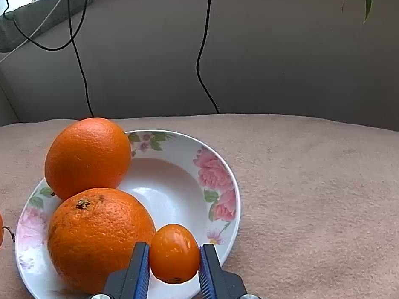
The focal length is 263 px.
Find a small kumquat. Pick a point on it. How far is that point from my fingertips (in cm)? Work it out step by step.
Where the fingertips would meet: pixel (173, 257), depth ≈ 12.9 cm
Small kumquat: pixel (173, 253), depth ≈ 10.9 cm
Forward = object depth - fingertip depth = 10.9 - 12.9 = -2.0 cm
Right of the fingertips ≈ 0.0 cm
Down from the fingertips ≈ -0.7 cm
Distance = √(forward² + right² + down²) = √((-2.0)² + 0.0² + (-0.7)²) = 2.1 cm
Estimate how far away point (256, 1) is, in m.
0.29
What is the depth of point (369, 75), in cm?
31.4
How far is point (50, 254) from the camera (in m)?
0.15
